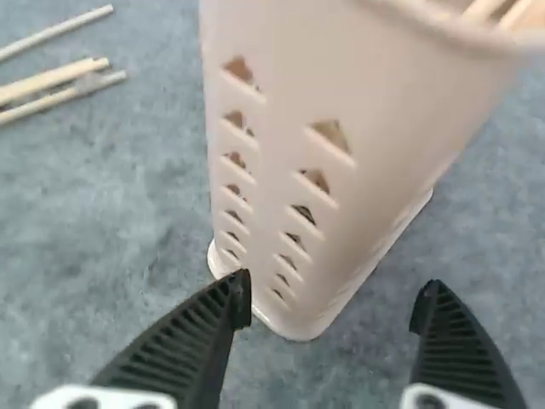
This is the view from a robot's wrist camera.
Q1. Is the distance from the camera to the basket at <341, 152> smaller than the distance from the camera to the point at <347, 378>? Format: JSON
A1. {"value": true}

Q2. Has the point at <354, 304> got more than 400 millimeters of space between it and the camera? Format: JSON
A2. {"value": false}

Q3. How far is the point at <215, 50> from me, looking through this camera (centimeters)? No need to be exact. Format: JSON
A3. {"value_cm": 9}

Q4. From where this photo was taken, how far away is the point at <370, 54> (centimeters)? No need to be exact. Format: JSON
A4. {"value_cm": 7}

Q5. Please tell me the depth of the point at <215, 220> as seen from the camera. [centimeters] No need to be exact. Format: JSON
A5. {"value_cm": 16}

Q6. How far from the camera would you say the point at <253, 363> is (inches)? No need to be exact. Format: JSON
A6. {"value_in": 6}

